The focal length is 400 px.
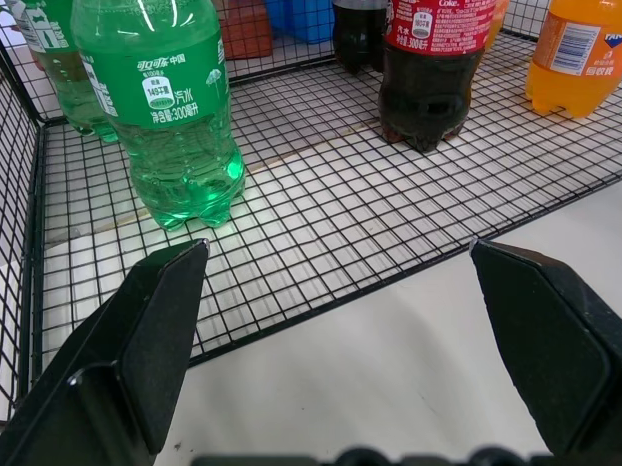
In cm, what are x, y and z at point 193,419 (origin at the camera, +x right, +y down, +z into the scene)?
(-4.4, 7.0, 14.5)

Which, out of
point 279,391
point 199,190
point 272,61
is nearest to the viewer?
point 279,391

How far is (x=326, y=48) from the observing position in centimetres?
40.7

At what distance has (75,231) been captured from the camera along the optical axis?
0.22m

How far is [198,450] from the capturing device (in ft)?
0.45

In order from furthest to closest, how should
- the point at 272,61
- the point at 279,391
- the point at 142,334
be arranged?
the point at 272,61
the point at 279,391
the point at 142,334

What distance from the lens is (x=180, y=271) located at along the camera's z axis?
0.274 ft

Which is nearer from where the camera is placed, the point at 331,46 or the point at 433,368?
the point at 433,368

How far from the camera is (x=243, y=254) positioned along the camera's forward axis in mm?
206

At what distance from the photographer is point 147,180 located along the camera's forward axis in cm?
21.0

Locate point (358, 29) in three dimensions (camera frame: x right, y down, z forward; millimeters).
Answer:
(41, -175, 336)

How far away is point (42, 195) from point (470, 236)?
26.2cm

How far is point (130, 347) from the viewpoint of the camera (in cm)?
6.2

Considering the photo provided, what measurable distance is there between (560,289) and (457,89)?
19.9 centimetres

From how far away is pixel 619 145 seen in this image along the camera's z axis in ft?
0.88

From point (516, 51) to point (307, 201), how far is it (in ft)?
1.00

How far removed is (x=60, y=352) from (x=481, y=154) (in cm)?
26.6

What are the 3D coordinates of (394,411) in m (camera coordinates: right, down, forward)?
(0.031, 0.067, 0.147)

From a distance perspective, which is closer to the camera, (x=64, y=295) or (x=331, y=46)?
(x=64, y=295)

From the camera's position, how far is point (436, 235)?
0.21 m

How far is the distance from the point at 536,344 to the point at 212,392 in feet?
0.39

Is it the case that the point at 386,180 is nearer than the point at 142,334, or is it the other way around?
the point at 142,334

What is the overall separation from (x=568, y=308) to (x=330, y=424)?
0.334ft
